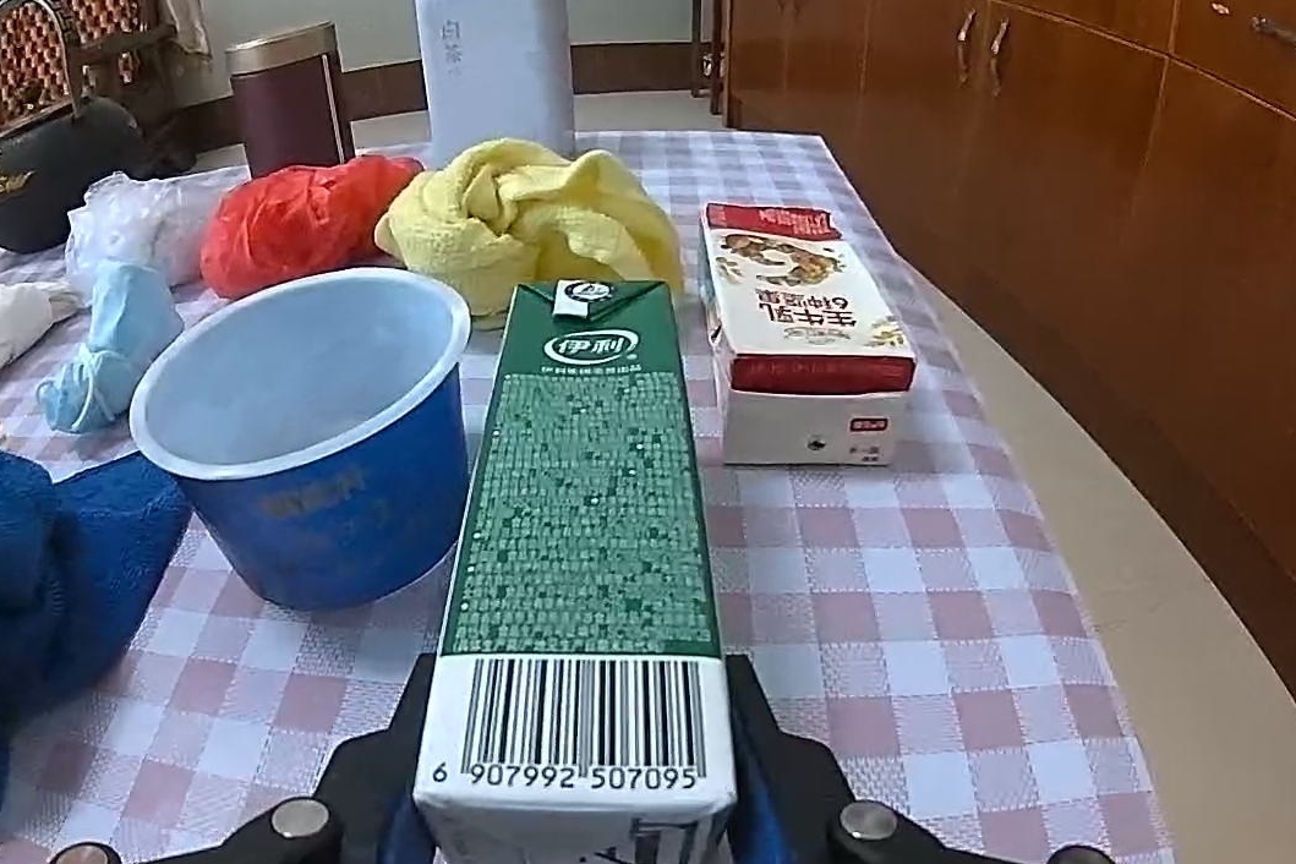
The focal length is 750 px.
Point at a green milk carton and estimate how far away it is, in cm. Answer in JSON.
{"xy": [573, 783], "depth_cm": 8.1}
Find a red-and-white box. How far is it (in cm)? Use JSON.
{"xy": [811, 353], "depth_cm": 17.9}
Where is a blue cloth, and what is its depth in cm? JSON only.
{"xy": [131, 324], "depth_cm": 23.4}
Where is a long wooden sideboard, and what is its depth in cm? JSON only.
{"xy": [988, 60], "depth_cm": 92.4}
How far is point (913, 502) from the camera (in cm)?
18.7
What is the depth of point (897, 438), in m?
0.190
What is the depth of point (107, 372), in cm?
22.6
